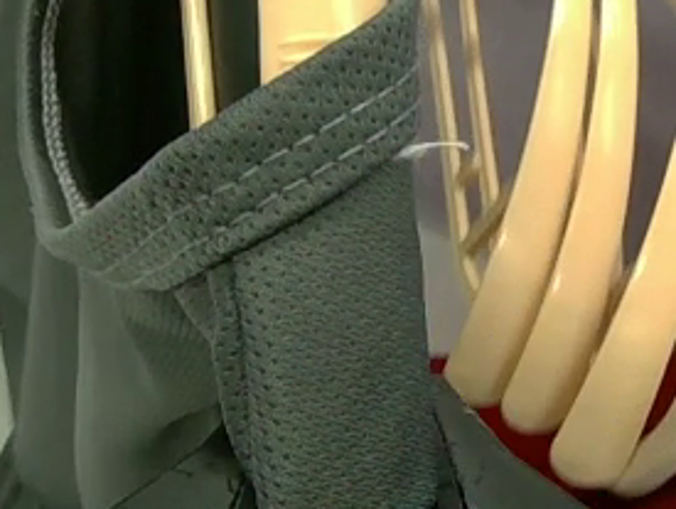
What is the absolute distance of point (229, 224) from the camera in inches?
3.61

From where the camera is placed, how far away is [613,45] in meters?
0.33

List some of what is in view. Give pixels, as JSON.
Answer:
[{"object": "spare hangers", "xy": [608, 163]}]

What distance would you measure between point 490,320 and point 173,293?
23.3cm

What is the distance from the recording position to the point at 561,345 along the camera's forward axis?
30.7cm

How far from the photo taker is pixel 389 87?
94mm

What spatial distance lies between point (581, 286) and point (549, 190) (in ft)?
0.11

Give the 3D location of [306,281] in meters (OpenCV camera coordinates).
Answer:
(-0.003, 0.003, 0.093)

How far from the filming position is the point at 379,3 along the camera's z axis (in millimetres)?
99

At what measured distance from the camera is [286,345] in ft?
0.30

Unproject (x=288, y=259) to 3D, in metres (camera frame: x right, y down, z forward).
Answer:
(-0.005, 0.000, 0.093)

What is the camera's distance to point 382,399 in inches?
3.73

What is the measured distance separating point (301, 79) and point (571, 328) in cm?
23.4

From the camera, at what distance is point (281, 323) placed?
9.3 cm

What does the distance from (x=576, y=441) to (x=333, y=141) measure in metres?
0.24
